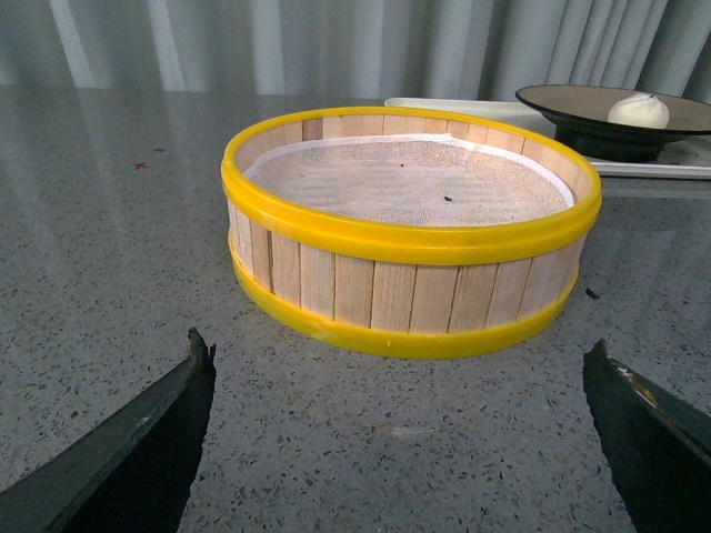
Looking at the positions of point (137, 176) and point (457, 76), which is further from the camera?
point (457, 76)

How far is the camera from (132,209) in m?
0.333

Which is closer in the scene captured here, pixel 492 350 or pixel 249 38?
pixel 492 350

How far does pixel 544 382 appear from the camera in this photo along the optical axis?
200mm

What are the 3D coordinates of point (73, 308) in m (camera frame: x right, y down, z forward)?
(-0.147, 0.018, 0.230)

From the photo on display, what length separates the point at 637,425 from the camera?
8.2 cm

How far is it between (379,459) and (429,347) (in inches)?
2.34

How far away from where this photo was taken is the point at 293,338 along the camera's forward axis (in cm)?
21.9

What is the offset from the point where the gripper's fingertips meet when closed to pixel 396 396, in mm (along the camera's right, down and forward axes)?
(9, 32, 88)

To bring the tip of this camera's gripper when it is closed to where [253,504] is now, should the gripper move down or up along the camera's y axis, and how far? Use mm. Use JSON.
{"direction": "down", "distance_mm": 56}

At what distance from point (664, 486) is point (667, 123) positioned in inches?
19.17

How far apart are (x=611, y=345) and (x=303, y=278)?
15.9 cm

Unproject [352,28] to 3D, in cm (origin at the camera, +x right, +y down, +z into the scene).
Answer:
(-0.3, -37.5, 67.5)

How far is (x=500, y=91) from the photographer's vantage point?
28.23 inches

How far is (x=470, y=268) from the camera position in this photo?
0.605 ft

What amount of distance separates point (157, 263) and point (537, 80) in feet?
2.134

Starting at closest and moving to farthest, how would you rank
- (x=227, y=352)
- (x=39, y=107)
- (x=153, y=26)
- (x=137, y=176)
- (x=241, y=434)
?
(x=241, y=434), (x=227, y=352), (x=137, y=176), (x=39, y=107), (x=153, y=26)

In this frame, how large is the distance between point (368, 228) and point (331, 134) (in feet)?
0.644

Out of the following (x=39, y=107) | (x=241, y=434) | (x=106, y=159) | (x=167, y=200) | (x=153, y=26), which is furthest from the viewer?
(x=153, y=26)

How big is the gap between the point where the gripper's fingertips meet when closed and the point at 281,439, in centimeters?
8.7

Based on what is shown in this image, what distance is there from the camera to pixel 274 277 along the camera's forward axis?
21.5cm

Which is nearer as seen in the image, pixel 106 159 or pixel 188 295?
pixel 188 295

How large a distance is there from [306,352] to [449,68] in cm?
61.8

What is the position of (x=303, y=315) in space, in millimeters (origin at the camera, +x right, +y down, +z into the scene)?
(-25, 21, 213)

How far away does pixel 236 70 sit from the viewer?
0.715 metres

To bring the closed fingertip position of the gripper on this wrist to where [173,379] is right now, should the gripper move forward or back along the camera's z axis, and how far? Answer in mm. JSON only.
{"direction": "back", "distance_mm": 17}

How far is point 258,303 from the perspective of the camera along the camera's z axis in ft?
0.770
